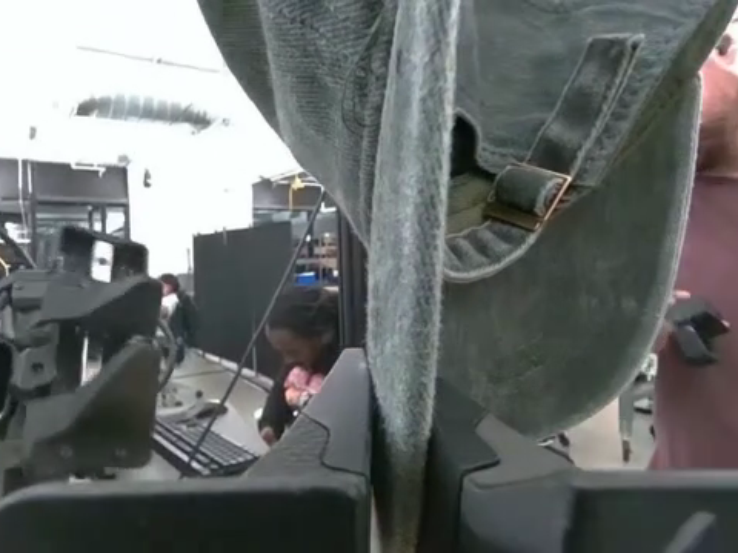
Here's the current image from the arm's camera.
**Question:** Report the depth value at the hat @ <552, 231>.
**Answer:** 167 mm

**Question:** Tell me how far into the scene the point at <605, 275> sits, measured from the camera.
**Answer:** 172 mm

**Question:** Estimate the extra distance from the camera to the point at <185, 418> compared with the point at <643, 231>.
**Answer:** 1156 mm

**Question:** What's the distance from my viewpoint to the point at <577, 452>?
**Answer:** 3205 mm

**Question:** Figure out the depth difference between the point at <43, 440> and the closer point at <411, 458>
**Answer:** 134 mm

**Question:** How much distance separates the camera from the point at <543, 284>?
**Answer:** 168 mm

